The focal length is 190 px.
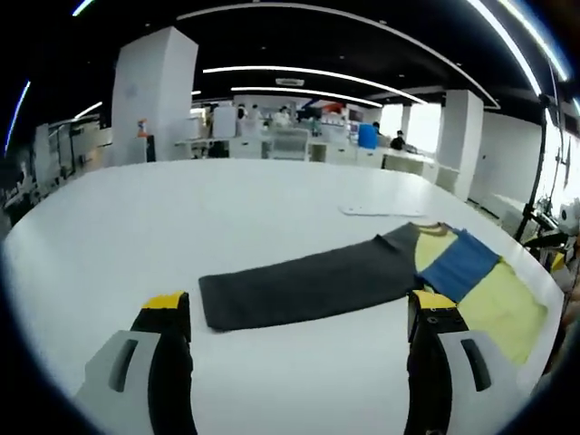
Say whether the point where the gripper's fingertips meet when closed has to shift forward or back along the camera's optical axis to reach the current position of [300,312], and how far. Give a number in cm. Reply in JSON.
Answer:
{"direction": "forward", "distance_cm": 7.5}

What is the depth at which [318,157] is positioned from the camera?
250.2 centimetres

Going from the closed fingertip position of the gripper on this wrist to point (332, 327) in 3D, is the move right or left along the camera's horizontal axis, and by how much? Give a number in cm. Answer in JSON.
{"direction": "right", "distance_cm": 3.9}

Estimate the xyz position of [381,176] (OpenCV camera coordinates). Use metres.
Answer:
(0.408, -0.180, 0.872)

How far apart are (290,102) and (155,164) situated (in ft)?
20.502

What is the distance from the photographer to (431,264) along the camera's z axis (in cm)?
27.6

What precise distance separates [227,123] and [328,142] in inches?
50.16

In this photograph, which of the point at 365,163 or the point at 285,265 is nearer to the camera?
the point at 285,265

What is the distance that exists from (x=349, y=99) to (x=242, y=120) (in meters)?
5.709

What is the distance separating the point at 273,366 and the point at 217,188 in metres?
0.505

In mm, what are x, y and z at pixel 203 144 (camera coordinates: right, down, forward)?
(-1441, -1033, 2529)

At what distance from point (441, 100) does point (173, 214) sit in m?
6.113

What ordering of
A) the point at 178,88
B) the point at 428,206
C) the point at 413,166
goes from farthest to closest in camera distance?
1. the point at 413,166
2. the point at 178,88
3. the point at 428,206

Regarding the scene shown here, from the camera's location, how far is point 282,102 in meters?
6.189

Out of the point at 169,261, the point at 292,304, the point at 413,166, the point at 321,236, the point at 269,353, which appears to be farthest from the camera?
the point at 413,166

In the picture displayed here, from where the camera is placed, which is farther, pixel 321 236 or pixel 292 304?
pixel 321 236

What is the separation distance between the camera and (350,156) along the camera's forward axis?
7.634 ft

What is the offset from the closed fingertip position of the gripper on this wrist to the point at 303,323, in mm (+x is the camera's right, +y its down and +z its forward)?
(7, 71, 61)

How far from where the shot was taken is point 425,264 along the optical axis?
27.8 centimetres

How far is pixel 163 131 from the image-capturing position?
6.286 feet

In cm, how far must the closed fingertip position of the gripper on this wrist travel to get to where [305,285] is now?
12.4

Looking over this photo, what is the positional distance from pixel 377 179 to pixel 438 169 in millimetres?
2736

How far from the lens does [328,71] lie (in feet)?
13.606

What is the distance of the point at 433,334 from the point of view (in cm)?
5.3

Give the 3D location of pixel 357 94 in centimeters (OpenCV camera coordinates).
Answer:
(214.1, -430.6, 583.6)

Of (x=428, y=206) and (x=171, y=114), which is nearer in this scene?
(x=428, y=206)

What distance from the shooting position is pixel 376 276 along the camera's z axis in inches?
10.12
